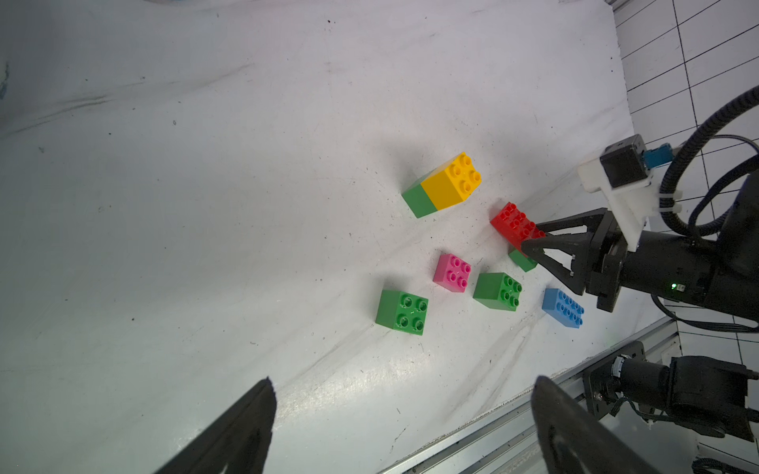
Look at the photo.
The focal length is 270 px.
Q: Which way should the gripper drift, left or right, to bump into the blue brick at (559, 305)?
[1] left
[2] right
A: 2
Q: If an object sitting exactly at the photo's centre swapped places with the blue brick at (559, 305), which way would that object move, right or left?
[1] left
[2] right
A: 2
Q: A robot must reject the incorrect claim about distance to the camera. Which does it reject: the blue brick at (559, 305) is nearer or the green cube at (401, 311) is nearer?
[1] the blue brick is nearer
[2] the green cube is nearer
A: 1
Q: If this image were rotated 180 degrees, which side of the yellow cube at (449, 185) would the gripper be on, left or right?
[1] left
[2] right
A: 2
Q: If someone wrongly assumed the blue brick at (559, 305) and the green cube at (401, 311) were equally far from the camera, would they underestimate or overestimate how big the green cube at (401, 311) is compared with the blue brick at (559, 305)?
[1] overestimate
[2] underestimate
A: 1
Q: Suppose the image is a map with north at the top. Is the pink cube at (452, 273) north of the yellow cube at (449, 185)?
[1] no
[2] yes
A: 1
